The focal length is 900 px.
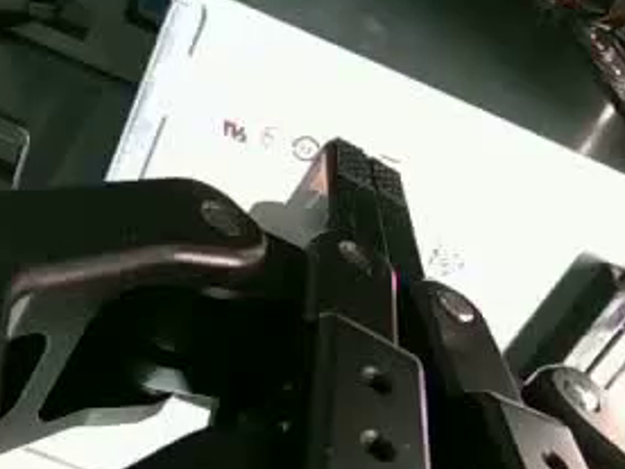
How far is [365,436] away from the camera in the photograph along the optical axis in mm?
83

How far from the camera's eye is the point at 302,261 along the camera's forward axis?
0.119m

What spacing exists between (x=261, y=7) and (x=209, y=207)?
0.097m

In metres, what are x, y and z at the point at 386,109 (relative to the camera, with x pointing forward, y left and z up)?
(0.207, -0.017, 0.028)

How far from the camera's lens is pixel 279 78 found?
20.3cm

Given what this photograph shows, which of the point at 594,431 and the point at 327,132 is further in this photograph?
the point at 327,132

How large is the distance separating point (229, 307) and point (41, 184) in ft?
0.615

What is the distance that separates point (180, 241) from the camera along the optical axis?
10.5 centimetres

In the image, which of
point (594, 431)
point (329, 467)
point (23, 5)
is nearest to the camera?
point (329, 467)

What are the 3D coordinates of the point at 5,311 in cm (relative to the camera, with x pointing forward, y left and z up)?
(8.1, 2.8, -0.7)

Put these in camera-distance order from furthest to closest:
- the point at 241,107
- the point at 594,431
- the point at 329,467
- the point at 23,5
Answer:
the point at 23,5
the point at 241,107
the point at 594,431
the point at 329,467

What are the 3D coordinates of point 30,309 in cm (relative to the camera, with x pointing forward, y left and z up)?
(8.9, 2.8, -0.7)

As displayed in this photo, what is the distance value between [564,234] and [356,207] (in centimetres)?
9.7

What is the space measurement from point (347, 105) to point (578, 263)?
7.2cm

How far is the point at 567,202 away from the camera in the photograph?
21.7 cm

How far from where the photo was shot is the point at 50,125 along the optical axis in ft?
1.030

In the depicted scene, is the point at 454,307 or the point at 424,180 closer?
the point at 454,307

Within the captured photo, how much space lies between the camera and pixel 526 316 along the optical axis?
235 millimetres

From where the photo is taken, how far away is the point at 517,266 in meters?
0.228

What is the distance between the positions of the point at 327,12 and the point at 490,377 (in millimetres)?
127

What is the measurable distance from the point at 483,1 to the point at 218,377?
0.213 meters

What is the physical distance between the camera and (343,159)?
0.158m
